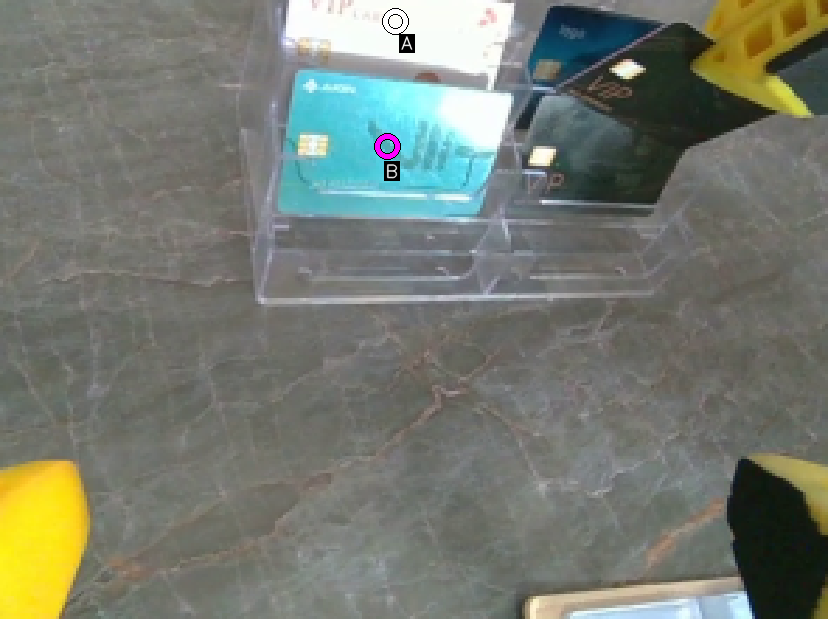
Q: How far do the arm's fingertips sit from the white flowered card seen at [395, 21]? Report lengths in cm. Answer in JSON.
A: {"value_cm": 18.3}
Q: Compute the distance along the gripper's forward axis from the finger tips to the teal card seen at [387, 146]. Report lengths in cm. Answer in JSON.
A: {"value_cm": 17.0}
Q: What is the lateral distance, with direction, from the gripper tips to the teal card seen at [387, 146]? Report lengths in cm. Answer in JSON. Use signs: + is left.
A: {"left_cm": 0.7}
